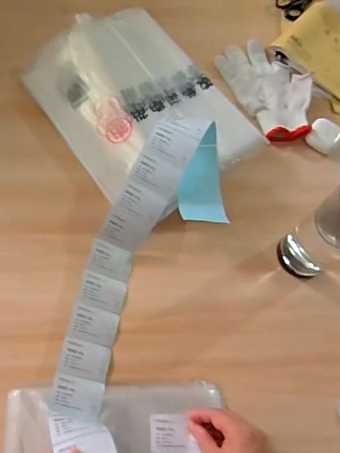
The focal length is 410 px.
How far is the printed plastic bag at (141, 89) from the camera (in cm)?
59.9
